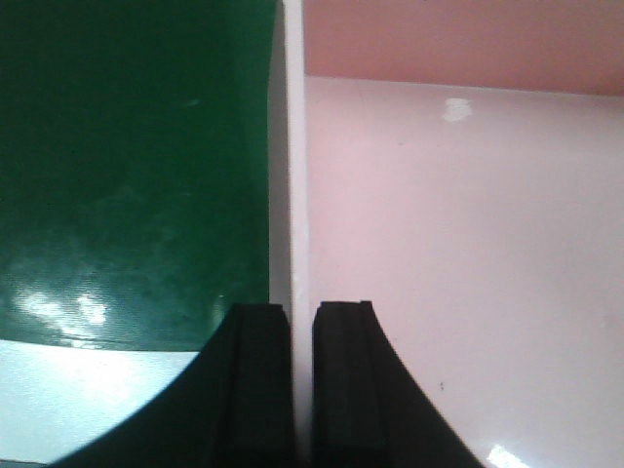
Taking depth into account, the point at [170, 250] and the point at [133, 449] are 25.3 cm apart.
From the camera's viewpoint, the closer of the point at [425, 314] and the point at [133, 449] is the point at [133, 449].
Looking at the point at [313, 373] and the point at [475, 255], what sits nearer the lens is the point at [313, 373].
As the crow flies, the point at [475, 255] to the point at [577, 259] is 4.7 cm.
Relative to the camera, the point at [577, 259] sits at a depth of 22.4 cm.
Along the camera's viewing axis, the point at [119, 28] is 35.4 cm out.
